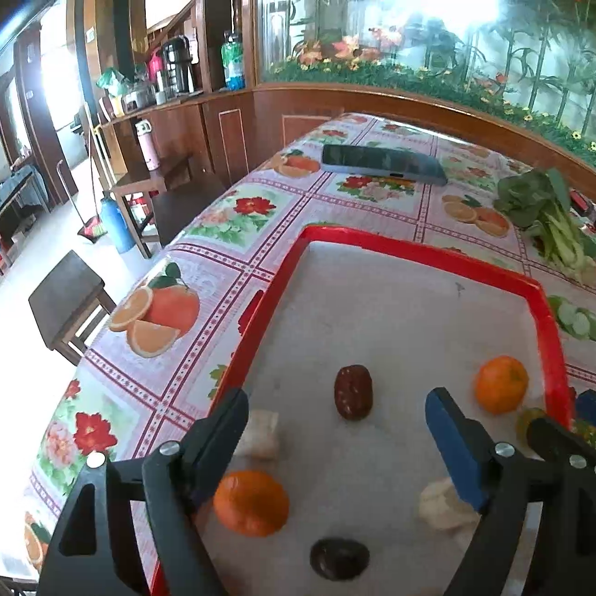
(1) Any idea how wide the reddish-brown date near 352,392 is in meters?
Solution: 0.021 metres
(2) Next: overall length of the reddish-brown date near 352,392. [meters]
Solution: 0.031 metres
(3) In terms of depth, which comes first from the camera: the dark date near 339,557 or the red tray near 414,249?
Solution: the dark date
